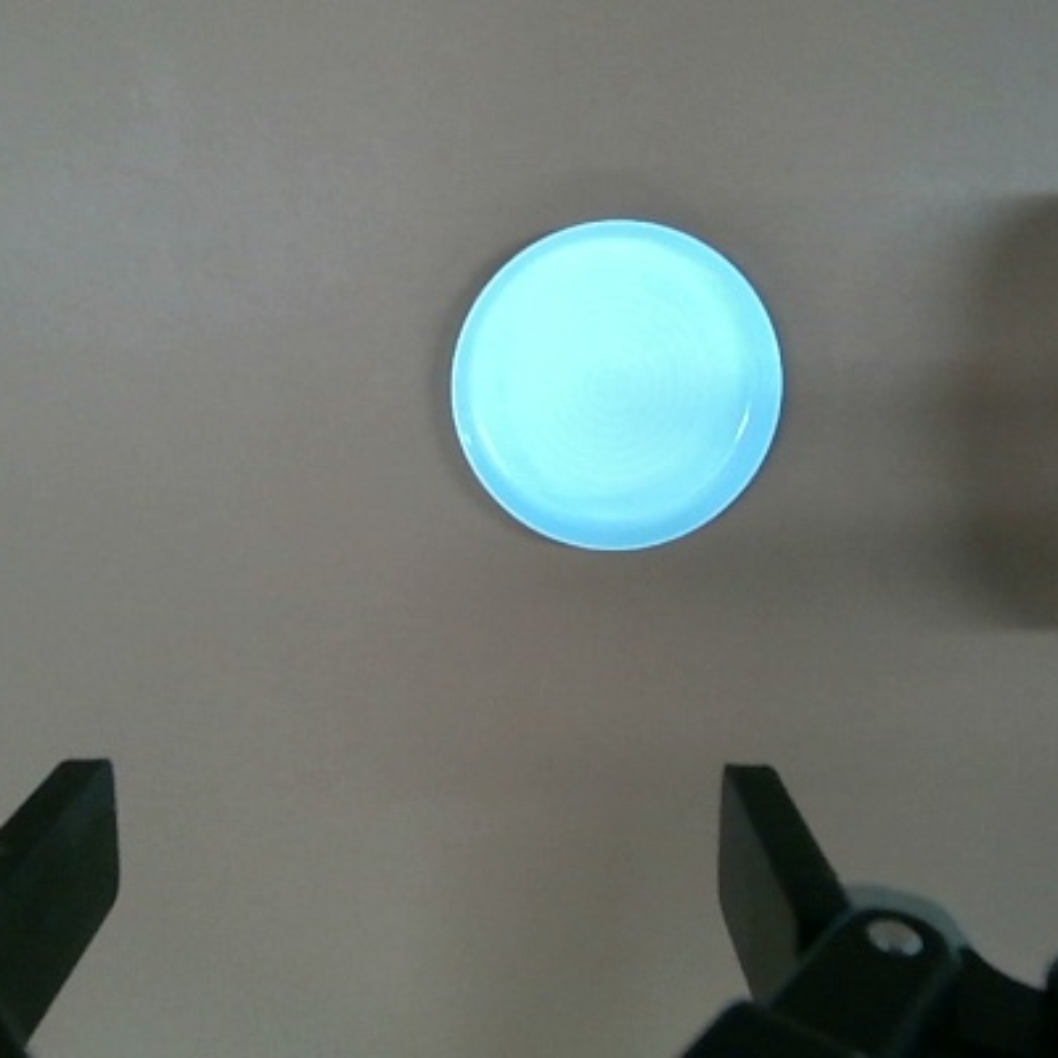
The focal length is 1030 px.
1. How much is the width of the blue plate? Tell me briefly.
18.5 cm, roughly.
